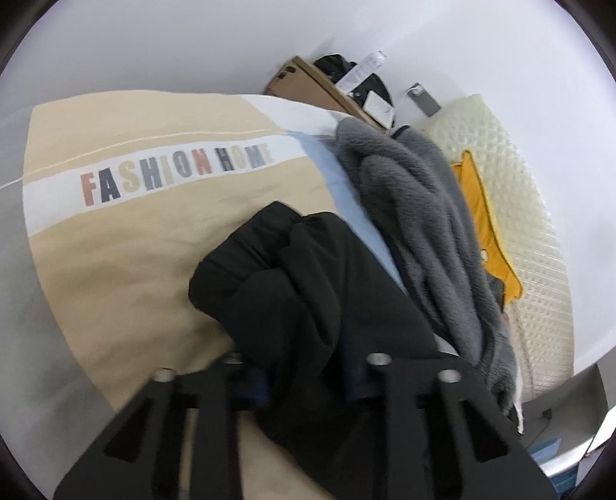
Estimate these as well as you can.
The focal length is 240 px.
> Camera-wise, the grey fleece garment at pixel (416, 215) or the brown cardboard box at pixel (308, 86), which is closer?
the grey fleece garment
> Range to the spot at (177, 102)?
15 centimetres
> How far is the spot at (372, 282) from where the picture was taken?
12 centimetres
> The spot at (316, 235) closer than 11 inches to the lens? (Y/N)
Y
